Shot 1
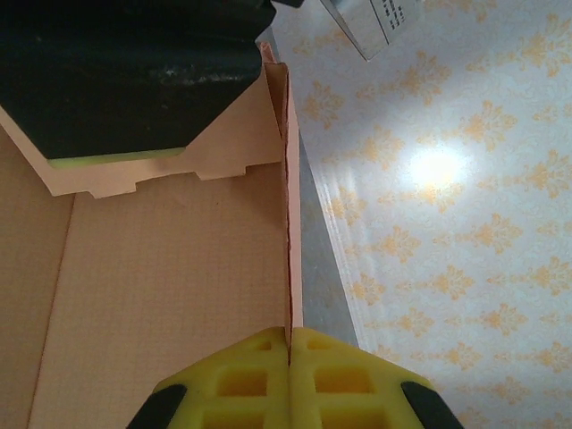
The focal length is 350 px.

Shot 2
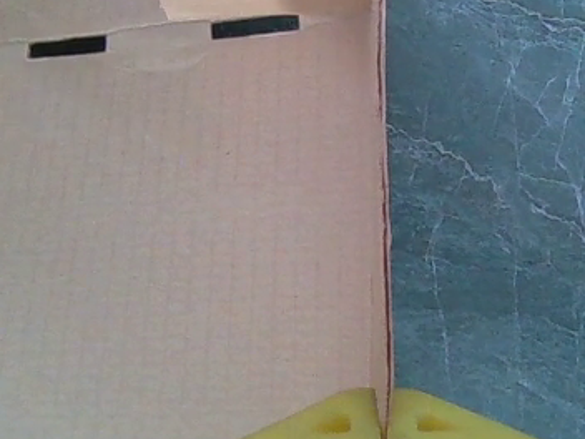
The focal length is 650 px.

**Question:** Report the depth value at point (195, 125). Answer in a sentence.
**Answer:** Point (195, 125) appears at a camera distance of 0.143 m.

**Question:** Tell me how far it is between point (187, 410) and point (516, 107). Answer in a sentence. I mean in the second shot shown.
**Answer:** The vector from point (187, 410) to point (516, 107) has a length of 0.106 m.

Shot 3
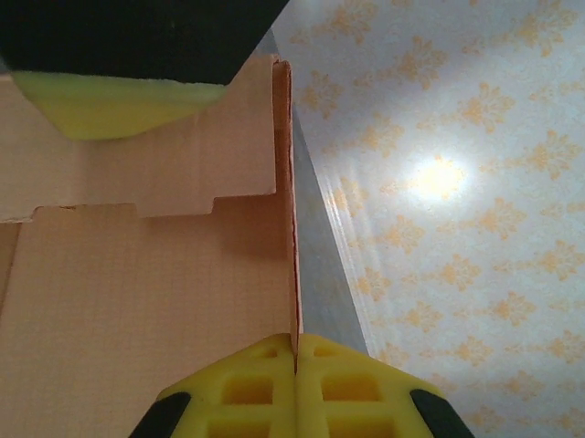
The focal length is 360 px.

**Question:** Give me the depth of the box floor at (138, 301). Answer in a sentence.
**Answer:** In this image, the depth of the box floor at (138, 301) is roughly 0.124 m.

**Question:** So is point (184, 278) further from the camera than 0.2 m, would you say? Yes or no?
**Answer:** No

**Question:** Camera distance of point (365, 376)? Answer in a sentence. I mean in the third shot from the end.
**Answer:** From the lens, point (365, 376) is about 0.069 m away.

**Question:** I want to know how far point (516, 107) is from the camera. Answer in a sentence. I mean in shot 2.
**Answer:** From where the picture was taken, point (516, 107) is about 0.161 m away.

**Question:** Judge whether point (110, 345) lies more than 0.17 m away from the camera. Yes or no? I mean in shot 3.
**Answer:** No

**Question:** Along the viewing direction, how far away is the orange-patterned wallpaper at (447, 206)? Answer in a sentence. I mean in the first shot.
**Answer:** The orange-patterned wallpaper at (447, 206) is at a depth of 0.456 m.

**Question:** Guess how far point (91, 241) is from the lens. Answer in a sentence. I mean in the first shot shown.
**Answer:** Measured from the camera, point (91, 241) is 0.150 m away.

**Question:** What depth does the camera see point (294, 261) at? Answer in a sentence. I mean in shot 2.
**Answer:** The depth of point (294, 261) is 0.130 m.

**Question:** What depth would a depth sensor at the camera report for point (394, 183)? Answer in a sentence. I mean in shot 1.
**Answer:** Relative to the camera, point (394, 183) sits at a depth of 0.462 m.

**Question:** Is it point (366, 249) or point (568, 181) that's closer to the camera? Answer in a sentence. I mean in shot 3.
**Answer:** In the depth comparison of point (366, 249) and point (568, 181), the closer one is point (568, 181).

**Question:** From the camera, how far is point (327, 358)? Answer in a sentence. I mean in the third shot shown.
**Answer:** The depth at point (327, 358) is 0.077 m.

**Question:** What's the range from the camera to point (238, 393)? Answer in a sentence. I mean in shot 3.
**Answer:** The z-distance from the camera to point (238, 393) is 0.072 m.

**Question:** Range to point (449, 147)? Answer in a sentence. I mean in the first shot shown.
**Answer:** The distance between the lens and point (449, 147) is 0.424 m.

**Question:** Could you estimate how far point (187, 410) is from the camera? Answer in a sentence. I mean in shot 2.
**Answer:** The image puts point (187, 410) at a depth of 0.126 m.

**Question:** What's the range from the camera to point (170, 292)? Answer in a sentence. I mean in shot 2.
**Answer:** The distance between the lens and point (170, 292) is 0.133 m.

